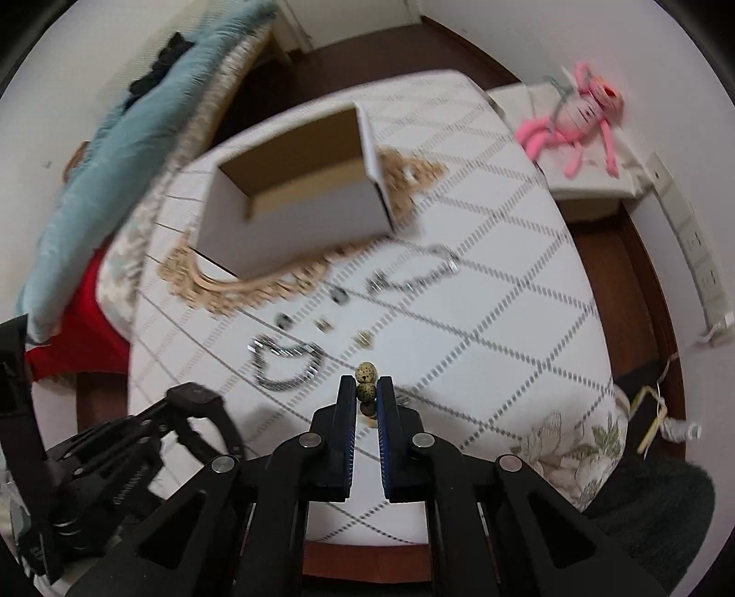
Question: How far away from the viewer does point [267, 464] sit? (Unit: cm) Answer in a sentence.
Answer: It's 6.4 cm away.

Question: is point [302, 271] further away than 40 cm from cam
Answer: no

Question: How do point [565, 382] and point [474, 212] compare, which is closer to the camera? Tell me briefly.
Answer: Should be point [565, 382].

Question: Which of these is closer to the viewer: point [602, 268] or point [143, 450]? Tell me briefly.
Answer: Going with point [143, 450].

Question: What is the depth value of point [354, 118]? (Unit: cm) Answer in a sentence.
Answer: The camera is 23.9 cm from point [354, 118].

